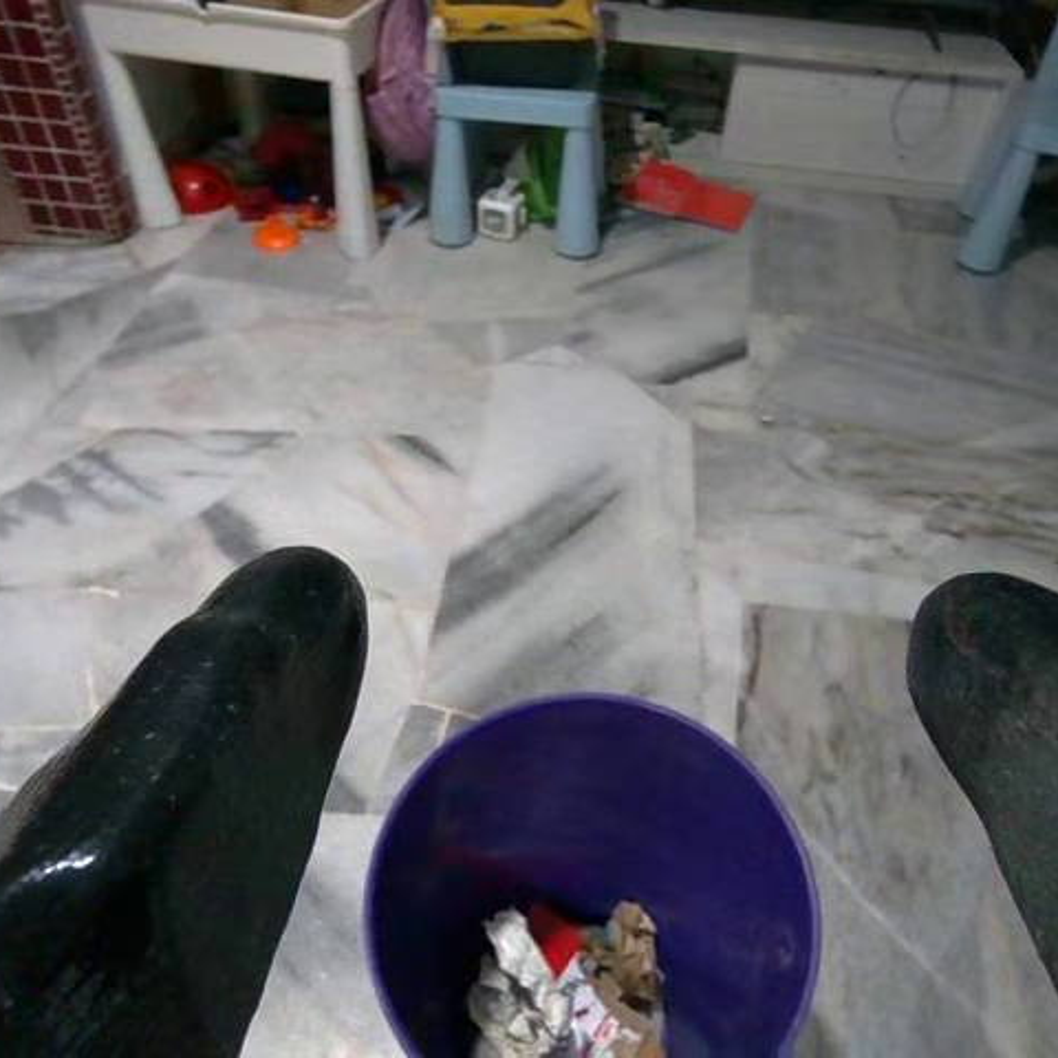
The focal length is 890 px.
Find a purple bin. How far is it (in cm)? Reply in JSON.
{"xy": [693, 814], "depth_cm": 69.5}
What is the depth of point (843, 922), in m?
0.857
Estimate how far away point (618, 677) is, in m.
1.032
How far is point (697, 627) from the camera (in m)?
1.094
